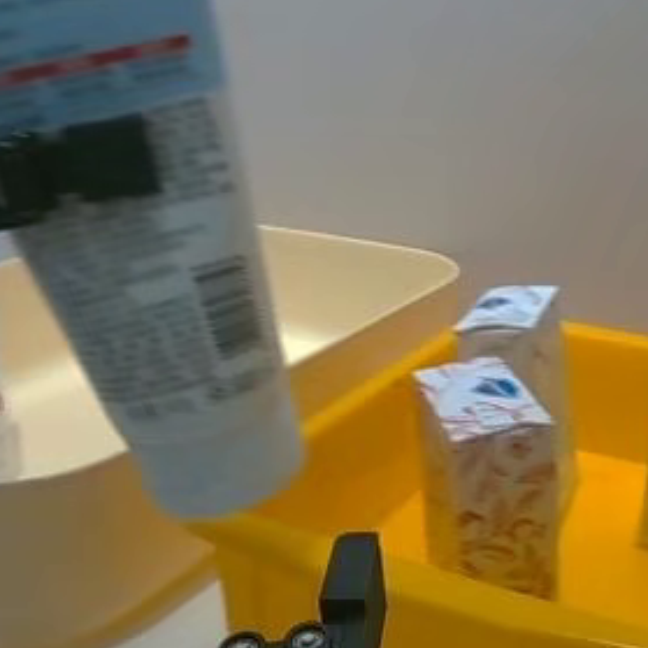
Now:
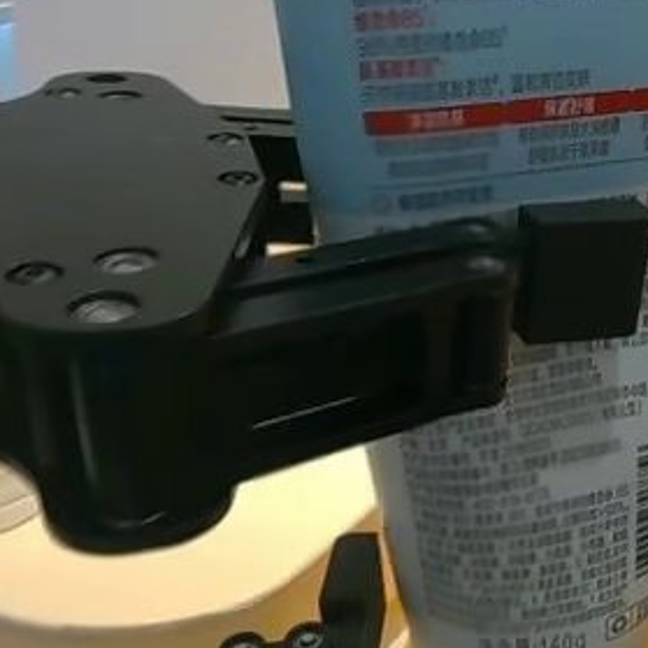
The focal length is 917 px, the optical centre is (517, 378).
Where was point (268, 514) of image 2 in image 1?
hidden
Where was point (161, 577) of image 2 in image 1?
hidden
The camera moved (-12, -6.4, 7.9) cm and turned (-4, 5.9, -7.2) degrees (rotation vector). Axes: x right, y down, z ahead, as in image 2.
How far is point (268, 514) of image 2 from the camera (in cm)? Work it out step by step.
Match in image 1: hidden, so can't triangulate
Depth ≈ 36.7 cm
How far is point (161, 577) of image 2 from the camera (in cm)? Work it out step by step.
Match in image 1: hidden, so can't triangulate
Depth ≈ 32.8 cm
